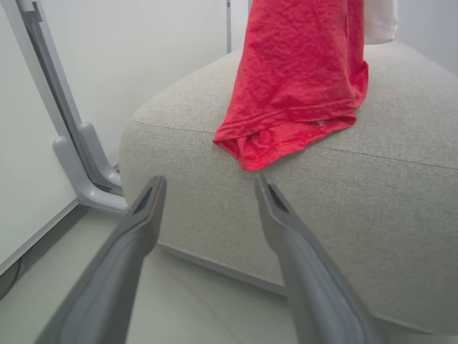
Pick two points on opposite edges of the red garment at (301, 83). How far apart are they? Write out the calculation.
Actual size ≈ 14.2 cm
Edge pixels: (239, 66), (361, 101)
Apparent size = sqrt((361 - 239)^2 + (101 - 66)^2) = 127 px
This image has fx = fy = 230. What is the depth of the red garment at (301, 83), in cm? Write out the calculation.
Depth = focal length * actual size / apparent size = 230 * 14.2 / 127 = 25.7 cm
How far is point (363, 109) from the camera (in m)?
0.26
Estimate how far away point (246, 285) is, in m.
0.46
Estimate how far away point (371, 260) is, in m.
0.25
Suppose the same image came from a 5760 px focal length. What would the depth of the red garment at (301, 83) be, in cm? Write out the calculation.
Depth = focal length * actual size / apparent size = 5760 * 14.2 / 127 = 644.0 cm
